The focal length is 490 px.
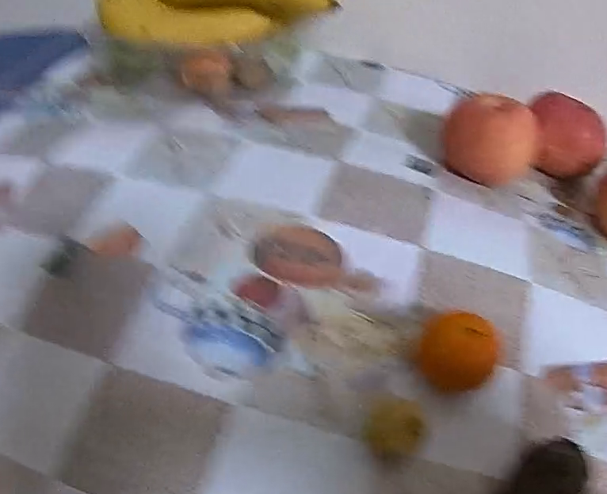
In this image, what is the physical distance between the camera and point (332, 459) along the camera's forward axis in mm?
192

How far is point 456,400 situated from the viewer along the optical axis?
0.711ft

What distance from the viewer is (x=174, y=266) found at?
25.9 centimetres

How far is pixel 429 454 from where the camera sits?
19.6cm

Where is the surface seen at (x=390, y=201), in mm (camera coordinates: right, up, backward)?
(54, 29, -305)

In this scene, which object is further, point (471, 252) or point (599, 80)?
point (599, 80)

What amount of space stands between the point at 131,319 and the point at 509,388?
195 mm

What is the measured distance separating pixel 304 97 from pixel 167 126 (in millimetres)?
119

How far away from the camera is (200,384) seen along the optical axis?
21.2 centimetres

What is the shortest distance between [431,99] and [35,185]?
33.5 centimetres

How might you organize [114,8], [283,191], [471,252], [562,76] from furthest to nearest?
[562,76] > [114,8] > [283,191] > [471,252]

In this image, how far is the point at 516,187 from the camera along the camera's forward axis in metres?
0.351

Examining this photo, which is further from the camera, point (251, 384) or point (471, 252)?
point (471, 252)

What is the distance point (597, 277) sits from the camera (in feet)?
0.926

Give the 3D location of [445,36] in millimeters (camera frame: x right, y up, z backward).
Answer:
(124, 210, -426)

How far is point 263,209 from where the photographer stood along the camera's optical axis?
29.2 centimetres

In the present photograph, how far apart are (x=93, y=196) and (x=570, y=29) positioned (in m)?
0.416

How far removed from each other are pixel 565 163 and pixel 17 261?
39.3 cm

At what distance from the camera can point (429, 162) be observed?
13.86 inches

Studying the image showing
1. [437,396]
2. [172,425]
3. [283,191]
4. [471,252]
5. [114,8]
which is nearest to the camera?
[172,425]

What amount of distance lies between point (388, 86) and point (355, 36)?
6.9 centimetres

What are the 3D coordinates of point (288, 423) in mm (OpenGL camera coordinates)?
(-7, -76, -203)

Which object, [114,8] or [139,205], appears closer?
[139,205]
